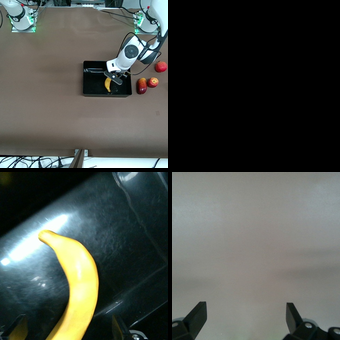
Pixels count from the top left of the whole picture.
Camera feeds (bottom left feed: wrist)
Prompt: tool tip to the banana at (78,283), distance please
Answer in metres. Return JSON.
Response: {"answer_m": 0.04}

